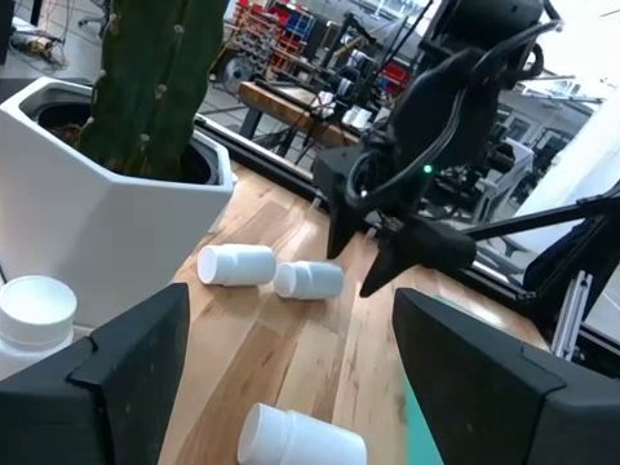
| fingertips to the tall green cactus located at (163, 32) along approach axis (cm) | 13 |
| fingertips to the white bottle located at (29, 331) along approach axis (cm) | 7 |
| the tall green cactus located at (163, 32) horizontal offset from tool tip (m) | left 0.06 |
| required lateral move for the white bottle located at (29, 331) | left |
